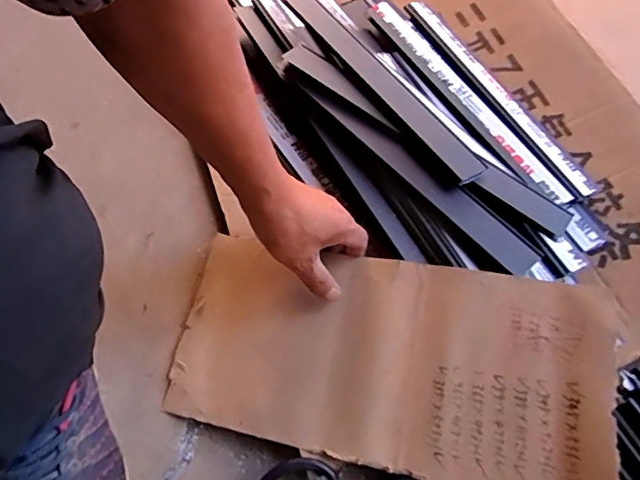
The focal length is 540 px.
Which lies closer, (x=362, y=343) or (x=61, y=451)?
(x=61, y=451)

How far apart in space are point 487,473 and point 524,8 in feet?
1.872

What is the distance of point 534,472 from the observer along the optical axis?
0.462 metres

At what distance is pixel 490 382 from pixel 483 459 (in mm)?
63

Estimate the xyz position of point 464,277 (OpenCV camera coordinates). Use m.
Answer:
(0.137, 0.034, 0.519)

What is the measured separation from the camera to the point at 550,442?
465 millimetres

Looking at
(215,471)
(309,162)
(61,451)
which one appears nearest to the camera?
(61,451)

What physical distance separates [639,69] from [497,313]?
0.389 metres

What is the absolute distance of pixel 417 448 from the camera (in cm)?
48.4

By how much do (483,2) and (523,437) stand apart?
0.558 meters

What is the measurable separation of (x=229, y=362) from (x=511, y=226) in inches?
12.30

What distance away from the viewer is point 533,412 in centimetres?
47.4

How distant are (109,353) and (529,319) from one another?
40.9 cm

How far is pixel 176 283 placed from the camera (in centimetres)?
59.3

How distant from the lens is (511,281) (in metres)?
0.507

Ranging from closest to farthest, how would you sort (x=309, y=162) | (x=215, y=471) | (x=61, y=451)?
(x=61, y=451)
(x=215, y=471)
(x=309, y=162)

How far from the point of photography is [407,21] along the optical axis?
2.333ft

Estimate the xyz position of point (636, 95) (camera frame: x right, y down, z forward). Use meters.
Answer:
(0.388, -0.178, 0.651)

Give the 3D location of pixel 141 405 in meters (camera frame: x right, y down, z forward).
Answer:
(-0.174, 0.160, 0.538)

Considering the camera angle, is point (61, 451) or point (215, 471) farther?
point (215, 471)

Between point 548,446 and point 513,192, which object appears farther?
point 513,192

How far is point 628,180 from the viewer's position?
1.979 feet

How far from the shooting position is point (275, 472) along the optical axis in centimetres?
49.5
